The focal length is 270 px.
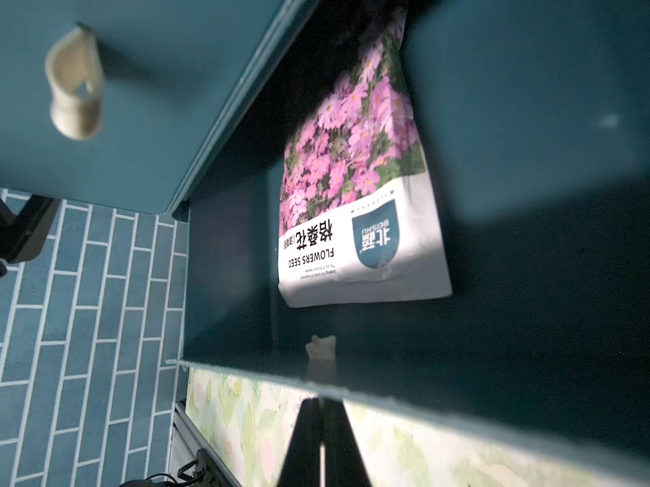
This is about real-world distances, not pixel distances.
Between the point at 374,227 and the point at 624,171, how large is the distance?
71mm

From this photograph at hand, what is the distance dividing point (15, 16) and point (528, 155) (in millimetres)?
144

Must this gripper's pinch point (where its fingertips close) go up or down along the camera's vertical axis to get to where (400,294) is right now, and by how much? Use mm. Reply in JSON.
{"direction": "up", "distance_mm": 34}

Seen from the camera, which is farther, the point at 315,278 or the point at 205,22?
the point at 315,278

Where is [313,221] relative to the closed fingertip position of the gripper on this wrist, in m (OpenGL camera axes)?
(-0.003, 0.064, -0.050)

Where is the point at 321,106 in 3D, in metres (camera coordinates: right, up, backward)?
(-0.002, 0.069, -0.150)

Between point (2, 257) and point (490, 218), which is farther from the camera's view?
point (2, 257)

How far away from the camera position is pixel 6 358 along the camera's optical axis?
462 millimetres

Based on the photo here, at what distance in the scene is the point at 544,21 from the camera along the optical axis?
3.47 inches

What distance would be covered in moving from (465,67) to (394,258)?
72 millimetres

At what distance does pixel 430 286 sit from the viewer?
103mm

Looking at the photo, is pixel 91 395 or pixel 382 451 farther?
pixel 91 395

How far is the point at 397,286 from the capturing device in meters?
0.111

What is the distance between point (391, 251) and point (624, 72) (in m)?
0.076

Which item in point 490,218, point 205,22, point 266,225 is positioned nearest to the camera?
point 205,22

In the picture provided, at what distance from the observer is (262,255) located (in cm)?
18.7

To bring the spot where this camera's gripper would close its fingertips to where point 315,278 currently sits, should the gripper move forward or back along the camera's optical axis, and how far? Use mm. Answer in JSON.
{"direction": "forward", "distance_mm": 46}

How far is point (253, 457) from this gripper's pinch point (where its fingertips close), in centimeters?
32.7

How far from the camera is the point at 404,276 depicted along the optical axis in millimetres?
106

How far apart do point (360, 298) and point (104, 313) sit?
2.187ft

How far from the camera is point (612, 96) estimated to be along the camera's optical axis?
7.8cm

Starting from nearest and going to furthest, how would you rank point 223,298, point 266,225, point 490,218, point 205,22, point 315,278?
point 205,22 → point 490,218 → point 315,278 → point 223,298 → point 266,225

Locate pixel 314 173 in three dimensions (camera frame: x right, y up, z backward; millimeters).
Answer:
(-6, 35, -147)

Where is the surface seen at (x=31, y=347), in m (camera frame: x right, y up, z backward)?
(-0.551, -0.181, -0.485)

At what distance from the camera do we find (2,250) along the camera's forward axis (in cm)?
14.8

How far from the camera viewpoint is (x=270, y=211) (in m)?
0.195

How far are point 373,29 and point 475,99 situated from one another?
0.056 m
